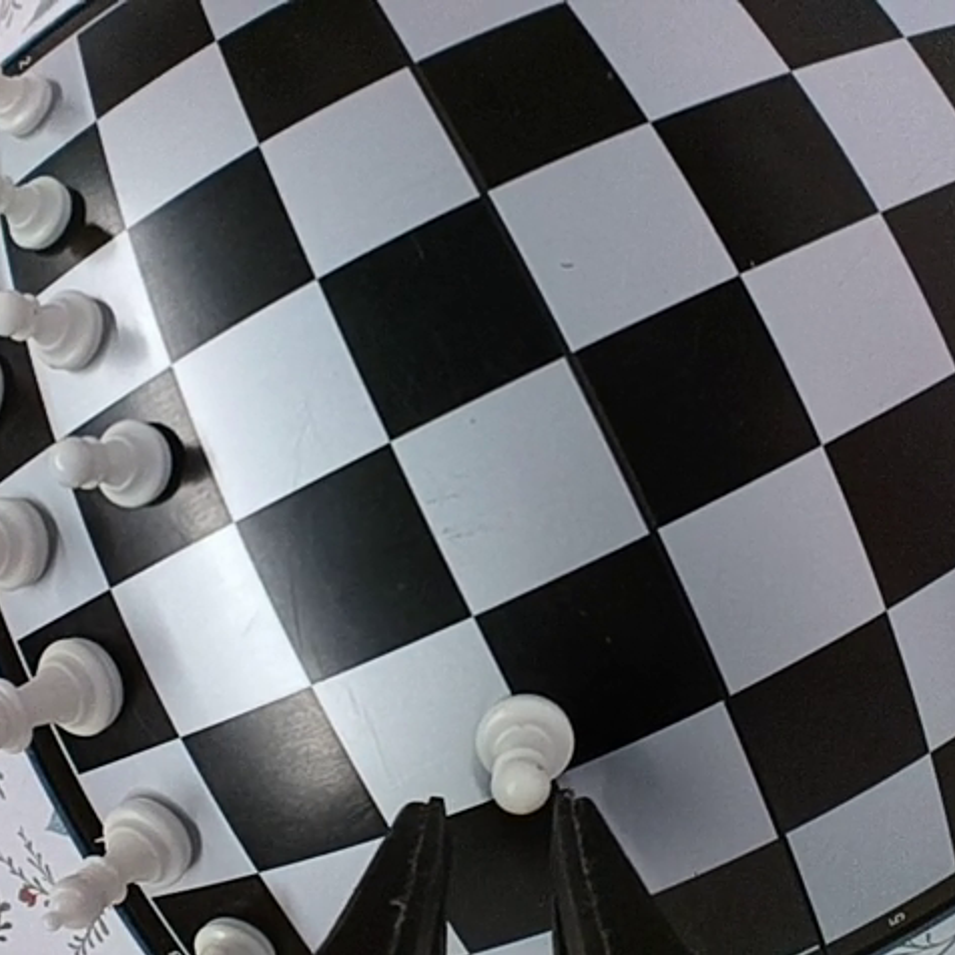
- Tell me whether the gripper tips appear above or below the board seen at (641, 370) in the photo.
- The gripper tips appear below the board seen at (641, 370) in the photo.
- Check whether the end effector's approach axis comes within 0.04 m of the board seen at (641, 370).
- No.
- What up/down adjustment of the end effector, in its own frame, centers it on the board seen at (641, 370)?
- Move 5.7 cm up.
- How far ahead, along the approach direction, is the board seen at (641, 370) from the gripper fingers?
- 4.2 cm or so.
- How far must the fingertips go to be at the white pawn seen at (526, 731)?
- My estimate: 1.6 cm.
